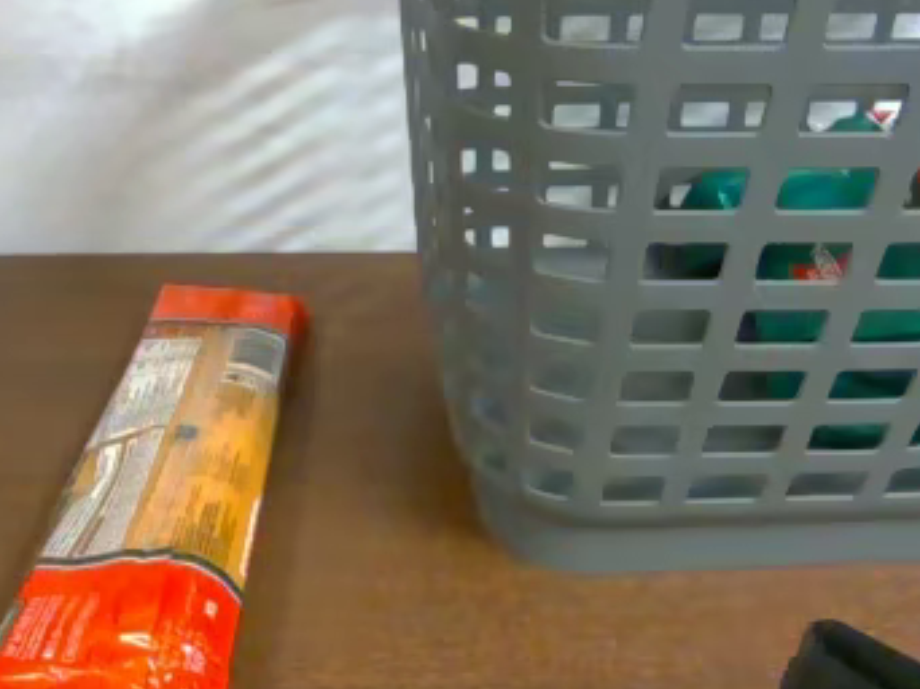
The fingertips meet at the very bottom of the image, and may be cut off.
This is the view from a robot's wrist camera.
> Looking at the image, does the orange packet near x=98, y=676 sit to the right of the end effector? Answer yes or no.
No.
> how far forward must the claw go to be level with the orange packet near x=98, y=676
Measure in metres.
0.125 m.
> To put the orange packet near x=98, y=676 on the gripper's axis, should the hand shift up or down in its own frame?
Down.
